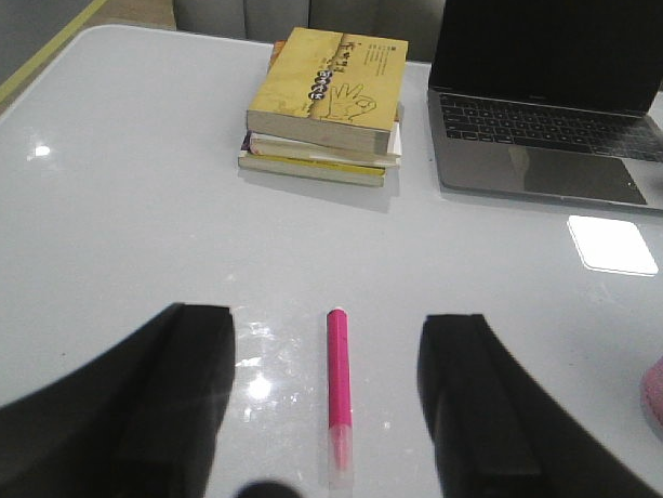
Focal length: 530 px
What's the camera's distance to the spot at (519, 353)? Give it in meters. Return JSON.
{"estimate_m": 0.42}

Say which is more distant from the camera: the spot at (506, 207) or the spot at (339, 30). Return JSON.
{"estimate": "spot at (339, 30)"}

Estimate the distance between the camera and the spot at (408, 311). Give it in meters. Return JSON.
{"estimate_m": 0.44}

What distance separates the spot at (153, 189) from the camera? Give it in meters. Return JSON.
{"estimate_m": 0.51}

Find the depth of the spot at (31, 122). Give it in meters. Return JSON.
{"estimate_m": 0.57}

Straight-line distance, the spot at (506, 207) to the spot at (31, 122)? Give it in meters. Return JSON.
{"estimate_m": 0.51}

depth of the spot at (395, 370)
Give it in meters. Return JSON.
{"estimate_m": 0.40}

